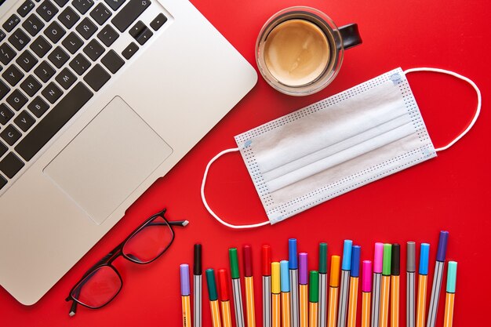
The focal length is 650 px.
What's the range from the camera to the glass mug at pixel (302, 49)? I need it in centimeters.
61.9 cm
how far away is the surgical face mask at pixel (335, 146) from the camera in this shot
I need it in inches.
25.5 in
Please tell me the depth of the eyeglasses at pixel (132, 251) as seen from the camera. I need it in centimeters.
66.4 cm
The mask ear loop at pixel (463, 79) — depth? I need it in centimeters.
65.5 cm
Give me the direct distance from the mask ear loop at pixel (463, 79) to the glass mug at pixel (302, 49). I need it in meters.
0.171 m
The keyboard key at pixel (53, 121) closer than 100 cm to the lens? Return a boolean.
True
